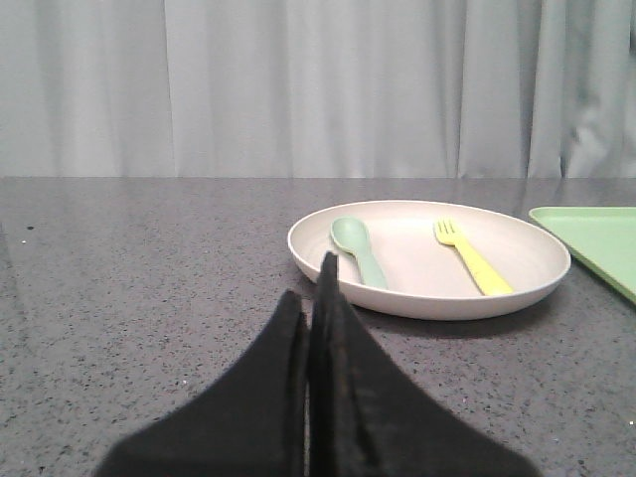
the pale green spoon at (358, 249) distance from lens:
42.5 centimetres.
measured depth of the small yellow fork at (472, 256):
42.2 centimetres.
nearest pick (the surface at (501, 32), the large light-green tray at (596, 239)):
The large light-green tray at (596, 239).
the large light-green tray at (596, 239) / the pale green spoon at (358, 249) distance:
25.3 centimetres.
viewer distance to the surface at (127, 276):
41.0 centimetres.
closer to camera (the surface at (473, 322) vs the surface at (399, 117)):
The surface at (473, 322).
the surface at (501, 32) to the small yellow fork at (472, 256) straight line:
42.7 centimetres.
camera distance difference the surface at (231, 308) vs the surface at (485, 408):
10.3 centimetres.
